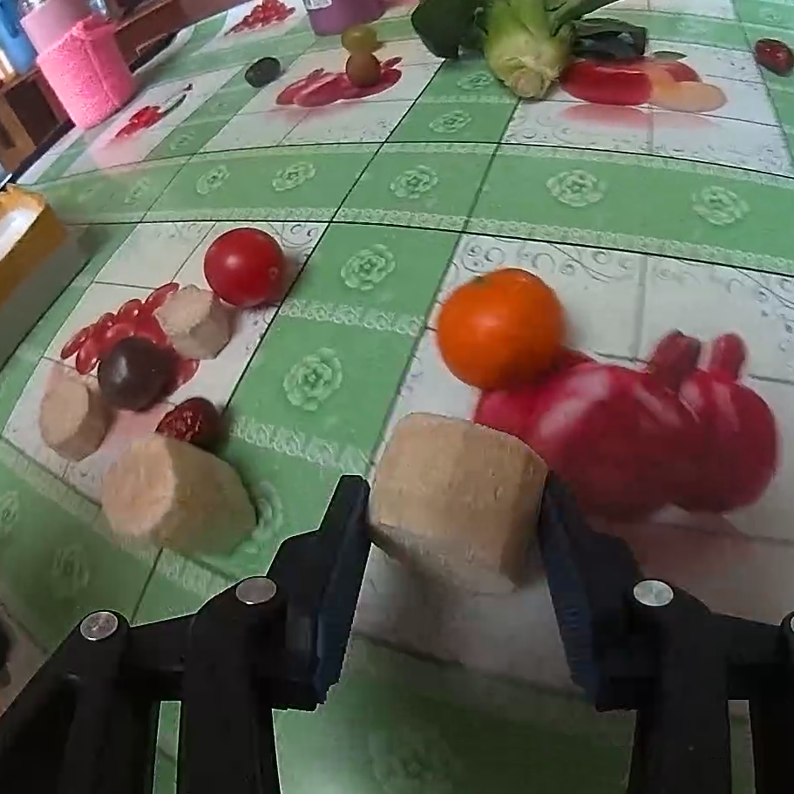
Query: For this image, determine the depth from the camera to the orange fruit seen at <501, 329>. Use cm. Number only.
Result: 13.5
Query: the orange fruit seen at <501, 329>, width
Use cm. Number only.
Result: 3.6
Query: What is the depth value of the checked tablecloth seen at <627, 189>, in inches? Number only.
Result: 7.8
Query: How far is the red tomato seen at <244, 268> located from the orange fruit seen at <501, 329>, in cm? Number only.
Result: 9.9
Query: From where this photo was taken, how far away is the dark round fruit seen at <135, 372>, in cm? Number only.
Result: 16.8
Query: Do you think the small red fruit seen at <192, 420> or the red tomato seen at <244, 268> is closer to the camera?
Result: small red fruit
